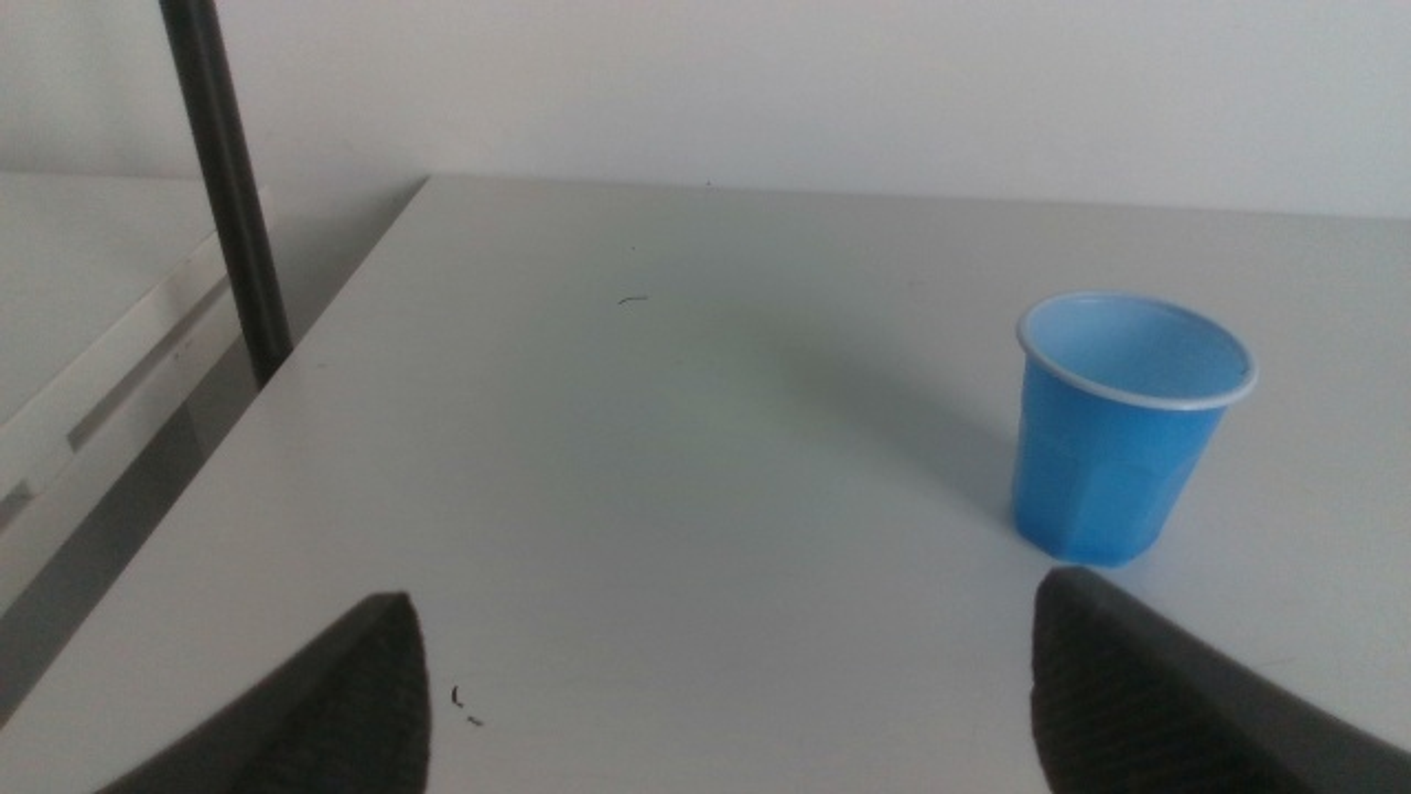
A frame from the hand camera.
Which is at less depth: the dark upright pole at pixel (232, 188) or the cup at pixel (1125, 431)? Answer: the cup
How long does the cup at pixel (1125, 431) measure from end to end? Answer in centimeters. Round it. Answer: 9 centimeters
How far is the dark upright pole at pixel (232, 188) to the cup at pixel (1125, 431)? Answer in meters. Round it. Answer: 0.36 meters
